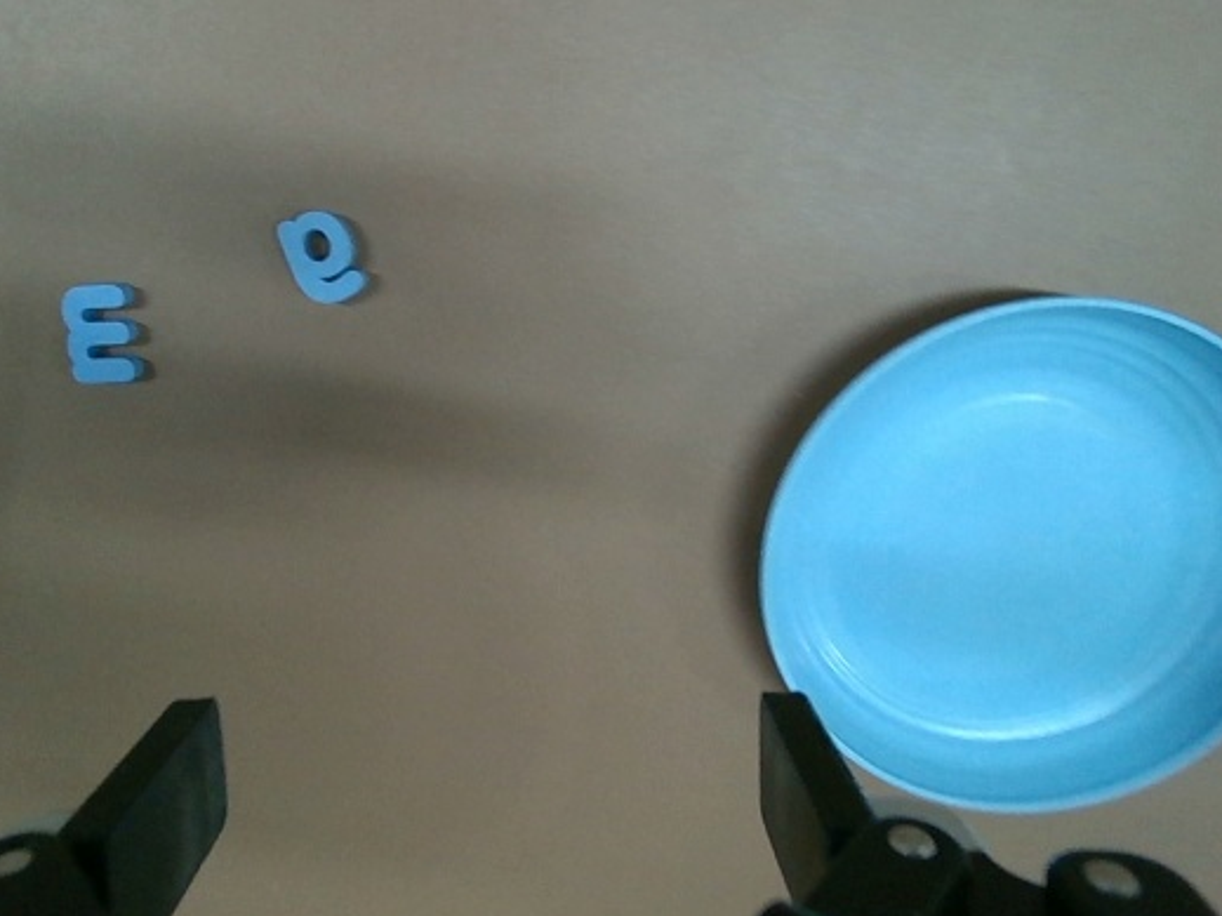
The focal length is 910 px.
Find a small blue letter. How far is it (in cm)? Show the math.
Pixel: (90, 335)
Edge pixels: (96, 285), (111, 383)
Size in pixels = √((111 − 96)² + (383 − 285)²) = 99 px
True size ≈ 3.6 cm
Distance from the camera = focal length × true size / size in pixels = 910 × 3.6 / 99 = 33.1 cm
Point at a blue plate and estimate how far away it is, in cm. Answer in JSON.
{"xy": [1032, 538], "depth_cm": 34.0}
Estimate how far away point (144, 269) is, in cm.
33.1
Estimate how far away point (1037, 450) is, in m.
0.333
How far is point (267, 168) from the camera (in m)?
0.322
